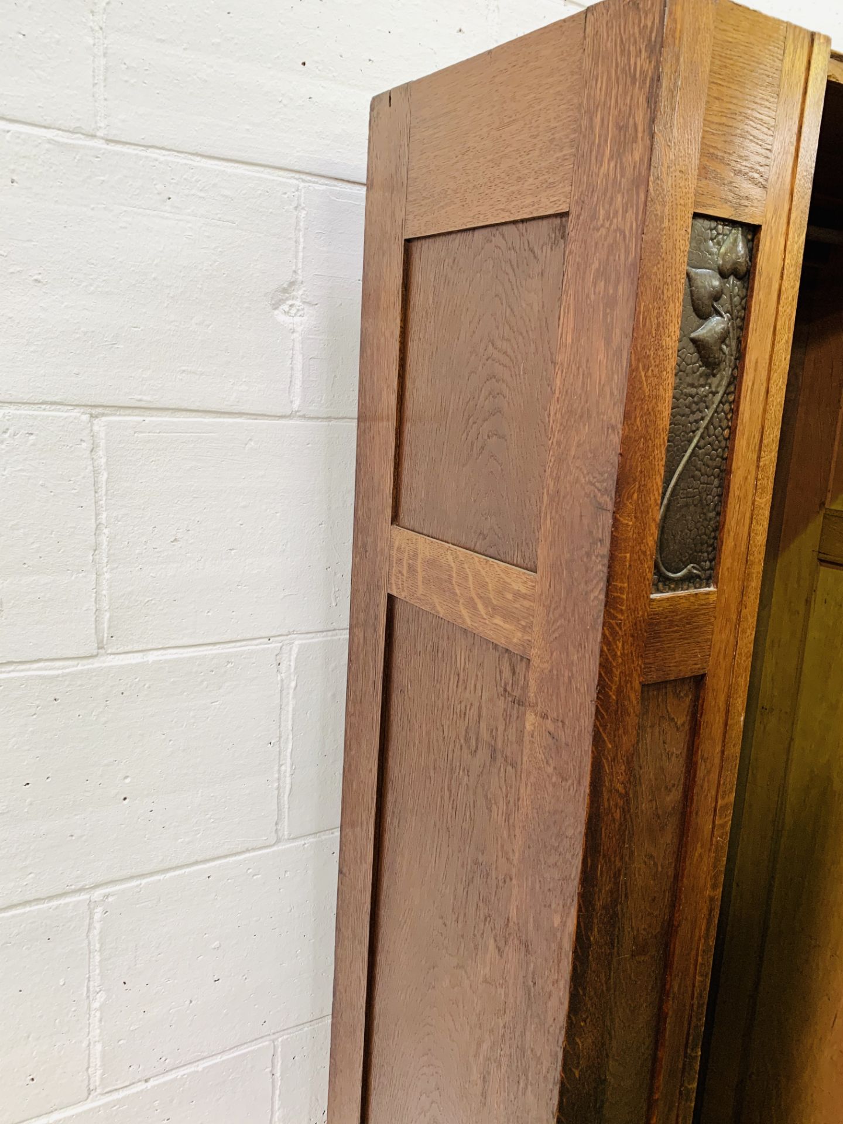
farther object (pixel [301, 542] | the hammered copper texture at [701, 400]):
pixel [301, 542]
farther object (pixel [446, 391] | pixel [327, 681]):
pixel [327, 681]
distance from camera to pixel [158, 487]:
131 centimeters
